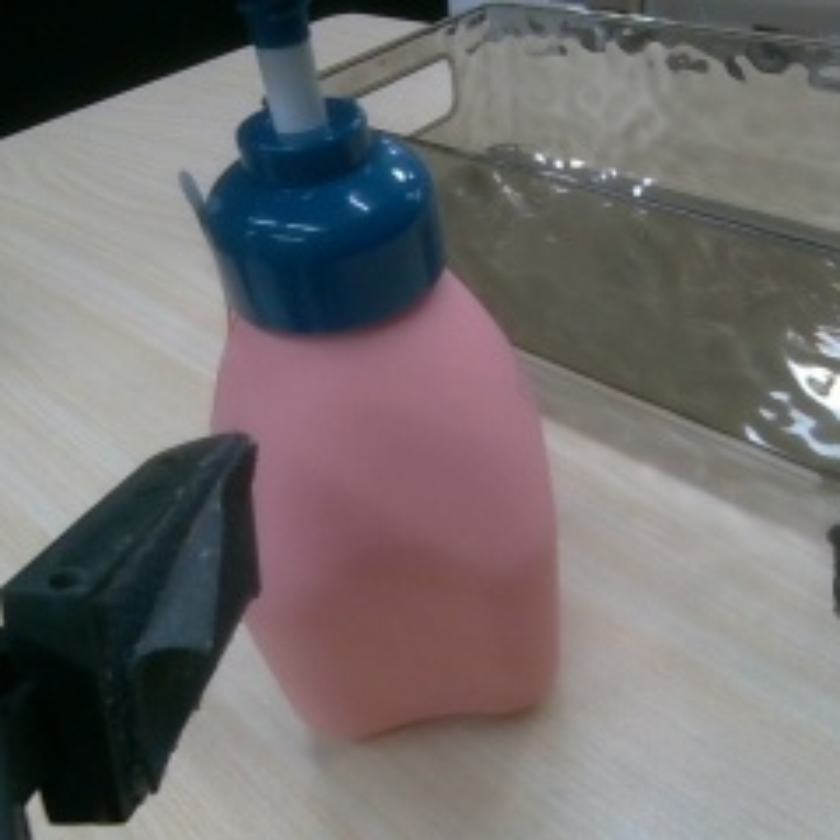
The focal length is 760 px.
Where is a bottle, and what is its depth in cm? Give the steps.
Pixel: (400, 621)
Opposite edges: (218, 383), (501, 338)
Apparent size = √((501 - 218)² + (383 - 338)²) = 287 px
Real size ≈ 5.1 cm
Distance = focal length · real size / apparent size = 760 · 5.1 / 287 = 13.5 cm
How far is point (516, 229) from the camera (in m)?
0.25
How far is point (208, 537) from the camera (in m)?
0.08
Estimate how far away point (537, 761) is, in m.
0.18
